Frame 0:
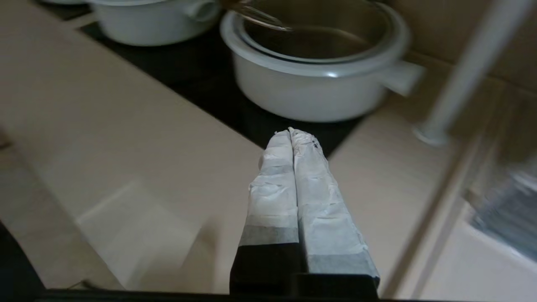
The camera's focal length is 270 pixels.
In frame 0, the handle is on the right.
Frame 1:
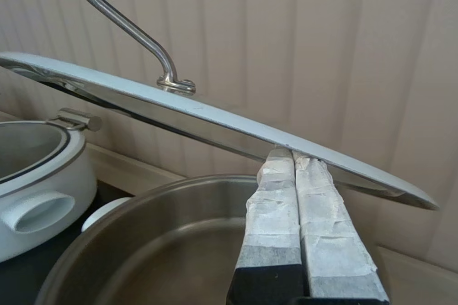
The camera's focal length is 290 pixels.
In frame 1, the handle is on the left.
